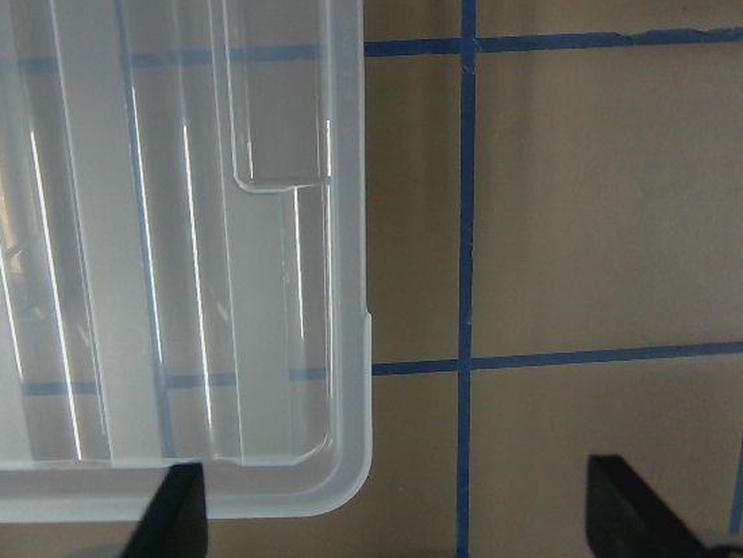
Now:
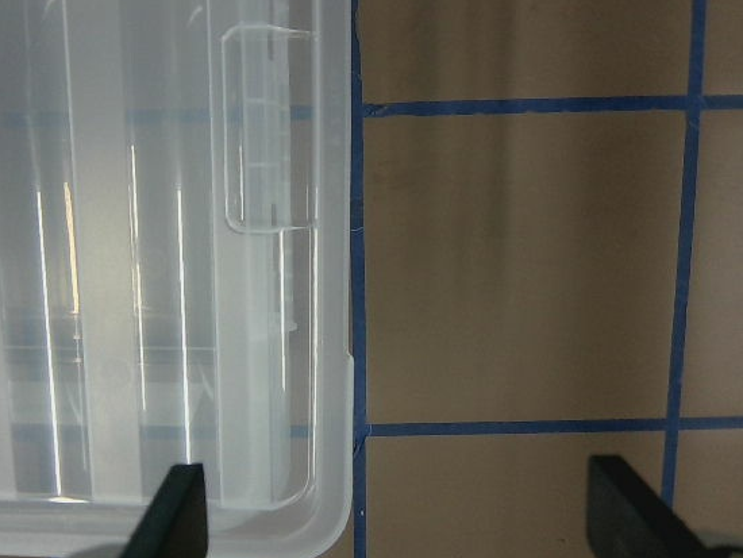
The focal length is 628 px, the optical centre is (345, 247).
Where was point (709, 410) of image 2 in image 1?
[501, 349]
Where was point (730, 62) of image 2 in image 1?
[503, 3]
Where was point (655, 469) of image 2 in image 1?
[452, 407]
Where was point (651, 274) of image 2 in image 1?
[436, 221]
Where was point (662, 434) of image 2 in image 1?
[457, 374]
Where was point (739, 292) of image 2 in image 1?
[524, 236]
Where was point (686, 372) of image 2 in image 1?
[476, 314]
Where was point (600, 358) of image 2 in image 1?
[391, 304]
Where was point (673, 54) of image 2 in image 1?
out of view
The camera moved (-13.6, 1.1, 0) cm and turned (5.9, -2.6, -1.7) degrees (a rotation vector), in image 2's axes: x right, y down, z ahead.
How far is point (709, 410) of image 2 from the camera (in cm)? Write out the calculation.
Match in image 1: (501, 349)
Lens distortion: small
Corrected for the turn = (501, 349) rotated by (-5.9, 2.6, 1.7) degrees = (531, 424)
Shift in x = 531 - 709 = -178 px
Pixels from centre = 531 - 345 = 186 px
Depth = (focal length * move right - pixels from centre * move ahead) / shift = (628 * (-13.6) - 186 * 0) / (-178) = (-8540.8 - 0) / (-178) = -8540.8 / (-178) = 48.0 cm
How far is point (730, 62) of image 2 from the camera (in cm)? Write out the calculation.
Match in image 1: (503, 3)
Lens distortion: small
Corrected for the turn = (503, 3) rotated by (-5.9, 2.6, 1.7) degrees = (534, 77)
Shift in x = 534 - 730 = -196 px
Pixels from centre = 534 - 345 = 189 px
Depth = (focal length * move right - pixels from centre * move ahead) / shift = (628 * (-13.6) - 189 * 0) / (-196) = (-8540.8 - 0) / (-196) = -8540.8 / (-196) = 43.6 cm
